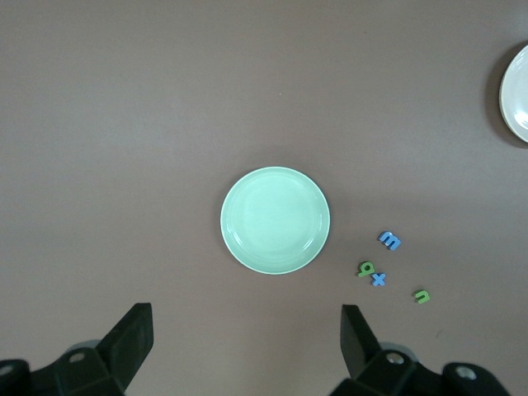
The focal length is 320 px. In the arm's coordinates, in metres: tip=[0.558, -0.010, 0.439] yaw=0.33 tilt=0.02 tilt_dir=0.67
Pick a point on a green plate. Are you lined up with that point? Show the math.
Green plate: pixel (275, 214)
Spot straight below the gripper: (257, 215)
Offset right in the image ~ 0.036 m
Offset up in the image ~ 0.003 m
Image right, in the arm's axes = (cos(yaw), sin(yaw)) = (cos(0.33), sin(0.33)) = (0.946, 0.324)
Image up, in the arm's axes = (-sin(yaw), cos(yaw)) = (-0.324, 0.946)
Move = offset right * image right + offset up * image up = 0.036 * (0.946, 0.324) + 0.003 * (-0.324, 0.946) = (0.033, 0.015) m
Goal = tip + move = (0.558, -0.010) + (0.033, 0.015) = (0.591, 0.005) m
Length of the move = sqrt(0.033**2 + 0.015**2) = 0.036 m
Lined up (within 0.02 m)? 0.036 >= 0.02, so no
